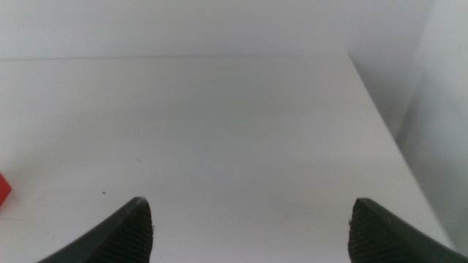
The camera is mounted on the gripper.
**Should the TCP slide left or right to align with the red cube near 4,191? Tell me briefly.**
Relative to the end effector, the red cube near 4,191 falls on the left.

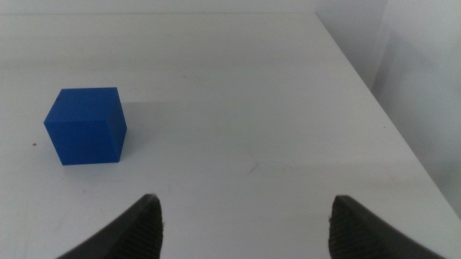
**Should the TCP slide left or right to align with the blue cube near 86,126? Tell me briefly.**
Relative to the end effector, the blue cube near 86,126 falls on the left.

